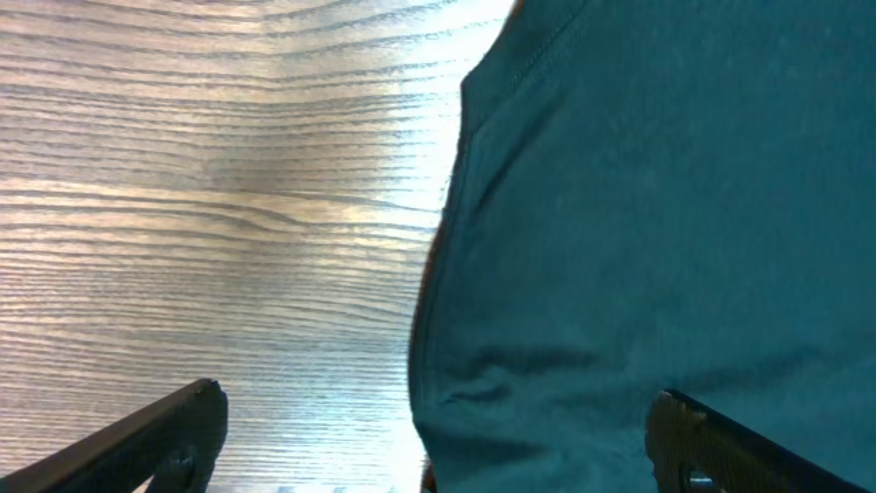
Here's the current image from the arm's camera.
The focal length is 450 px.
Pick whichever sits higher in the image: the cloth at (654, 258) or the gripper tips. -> The cloth at (654, 258).
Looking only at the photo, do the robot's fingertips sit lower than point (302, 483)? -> No.
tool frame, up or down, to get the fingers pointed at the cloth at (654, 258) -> Down.
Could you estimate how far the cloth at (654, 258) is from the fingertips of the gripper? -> 18.0 centimetres.
